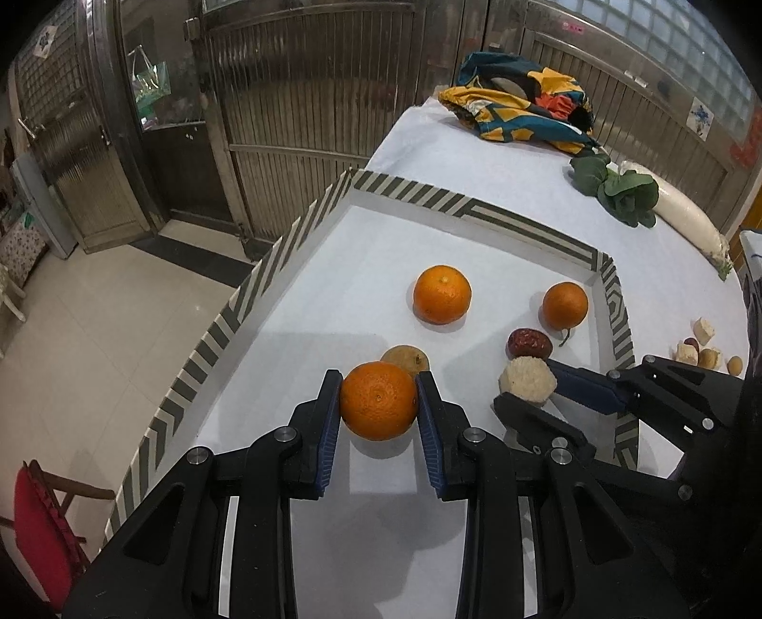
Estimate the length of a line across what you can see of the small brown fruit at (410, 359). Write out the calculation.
Actual span ≈ 2.1 cm
Opposite edges: (389, 349), (428, 369)
Span in the image = √((428 - 389)² + (369 - 349)²) = 44 px
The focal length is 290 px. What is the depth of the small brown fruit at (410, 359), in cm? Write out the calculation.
Distance from the camera = focal length · actual span / span in the image = 290 · 2.1 / 44 = 13.8 cm
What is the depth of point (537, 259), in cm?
20.6
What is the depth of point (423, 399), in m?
0.102
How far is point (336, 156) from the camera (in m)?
0.736
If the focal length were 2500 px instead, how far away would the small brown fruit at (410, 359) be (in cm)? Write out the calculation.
Distance from the camera = focal length · actual span / span in the image = 2500 · 2.1 / 44 = 119.3 cm
